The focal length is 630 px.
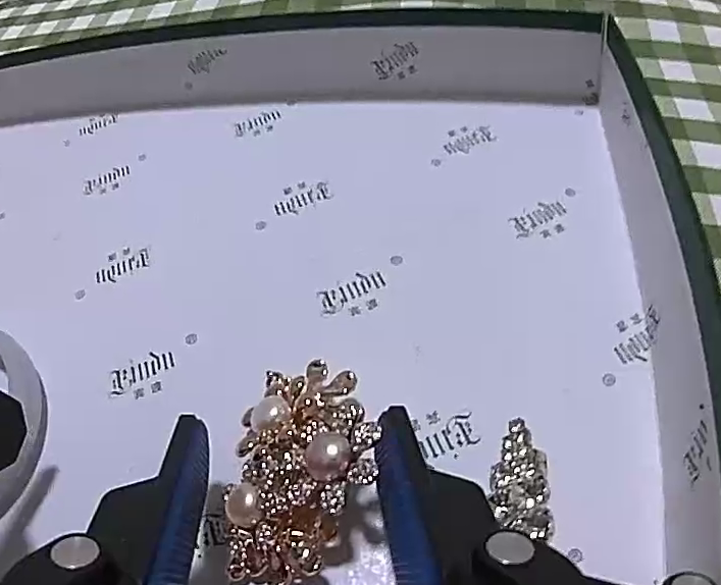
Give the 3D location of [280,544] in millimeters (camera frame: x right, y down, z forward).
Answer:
(-15, 50, 115)

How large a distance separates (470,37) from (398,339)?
11.5cm

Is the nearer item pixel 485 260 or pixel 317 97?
pixel 485 260

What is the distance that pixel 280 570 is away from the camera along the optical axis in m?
0.115

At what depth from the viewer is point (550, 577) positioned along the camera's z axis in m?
0.074

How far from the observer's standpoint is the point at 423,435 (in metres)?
0.138

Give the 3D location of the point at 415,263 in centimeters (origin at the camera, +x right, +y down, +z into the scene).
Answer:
(1.5, -0.8, 17.1)

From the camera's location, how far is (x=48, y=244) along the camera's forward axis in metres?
0.193

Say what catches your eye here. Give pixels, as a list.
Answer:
- bangle (32, 379)

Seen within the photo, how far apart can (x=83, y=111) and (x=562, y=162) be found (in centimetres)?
19.6

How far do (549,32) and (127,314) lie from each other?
0.545ft

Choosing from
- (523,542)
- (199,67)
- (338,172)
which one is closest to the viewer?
(523,542)

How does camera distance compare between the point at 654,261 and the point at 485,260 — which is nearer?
the point at 654,261

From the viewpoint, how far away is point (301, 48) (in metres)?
0.216

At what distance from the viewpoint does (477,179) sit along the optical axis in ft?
0.624

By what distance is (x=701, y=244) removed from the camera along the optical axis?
121 mm

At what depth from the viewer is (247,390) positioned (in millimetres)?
150

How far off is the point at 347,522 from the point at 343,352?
0.146ft
